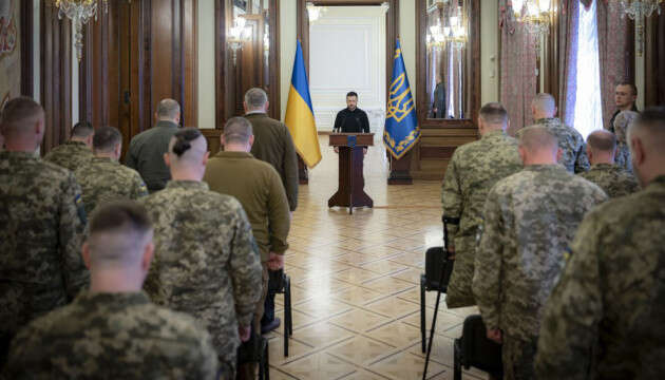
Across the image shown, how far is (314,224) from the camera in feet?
25.7

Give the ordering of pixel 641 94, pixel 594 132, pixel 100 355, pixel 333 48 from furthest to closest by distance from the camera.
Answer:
pixel 333 48 → pixel 641 94 → pixel 594 132 → pixel 100 355

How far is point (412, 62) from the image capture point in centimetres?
1222

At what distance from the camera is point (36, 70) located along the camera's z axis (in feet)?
17.3

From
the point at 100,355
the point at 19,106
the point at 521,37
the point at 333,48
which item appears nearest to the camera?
the point at 100,355

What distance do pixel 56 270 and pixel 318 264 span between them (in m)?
3.53

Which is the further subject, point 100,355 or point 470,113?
point 470,113

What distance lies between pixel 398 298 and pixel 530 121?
5.68 metres

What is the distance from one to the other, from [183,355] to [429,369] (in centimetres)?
236

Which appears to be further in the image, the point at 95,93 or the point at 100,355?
the point at 95,93

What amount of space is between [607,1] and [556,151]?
4.78m

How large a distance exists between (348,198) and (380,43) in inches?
486

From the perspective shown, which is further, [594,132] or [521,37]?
[521,37]

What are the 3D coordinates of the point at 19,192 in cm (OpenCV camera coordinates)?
(-114, 1, 235)

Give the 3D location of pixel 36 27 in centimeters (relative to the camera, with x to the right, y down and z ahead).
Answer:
(-240, -132, 525)

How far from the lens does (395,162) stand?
474 inches

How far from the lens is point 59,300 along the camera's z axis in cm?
243

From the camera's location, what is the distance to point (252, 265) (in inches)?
91.0

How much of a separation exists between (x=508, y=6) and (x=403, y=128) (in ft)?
8.87

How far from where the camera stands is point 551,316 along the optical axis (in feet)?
5.32

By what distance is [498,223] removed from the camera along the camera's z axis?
2.49 m

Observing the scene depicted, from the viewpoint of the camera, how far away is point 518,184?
246 cm

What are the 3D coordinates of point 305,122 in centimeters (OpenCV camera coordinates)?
(-43, -106, 1024)
